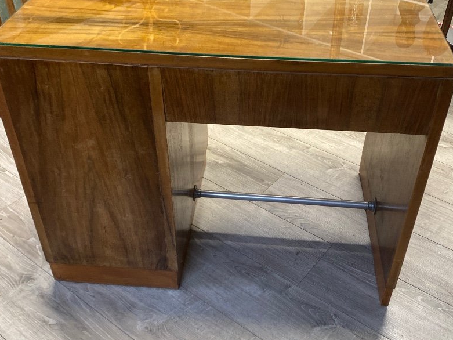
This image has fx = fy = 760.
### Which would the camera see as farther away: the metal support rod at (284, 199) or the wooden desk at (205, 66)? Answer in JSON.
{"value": "metal support rod"}

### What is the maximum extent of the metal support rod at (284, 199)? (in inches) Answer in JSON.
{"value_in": 21.0}

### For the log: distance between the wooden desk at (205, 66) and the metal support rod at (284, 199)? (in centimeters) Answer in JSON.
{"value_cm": 63.5}

